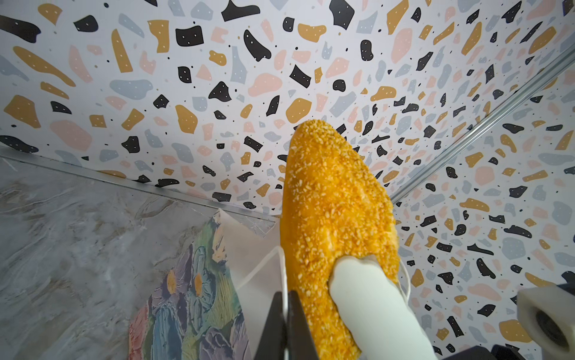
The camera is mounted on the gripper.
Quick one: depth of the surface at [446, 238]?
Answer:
The camera is 71.3 centimeters from the surface at [446, 238].
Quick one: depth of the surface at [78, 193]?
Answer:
The camera is 37.3 centimeters from the surface at [78, 193].
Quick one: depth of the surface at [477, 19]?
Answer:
The camera is 45.2 centimeters from the surface at [477, 19].
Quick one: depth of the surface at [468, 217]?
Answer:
The camera is 68.0 centimeters from the surface at [468, 217].
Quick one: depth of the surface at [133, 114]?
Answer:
The camera is 36.6 centimeters from the surface at [133, 114].
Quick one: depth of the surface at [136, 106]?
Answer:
The camera is 35.9 centimeters from the surface at [136, 106].
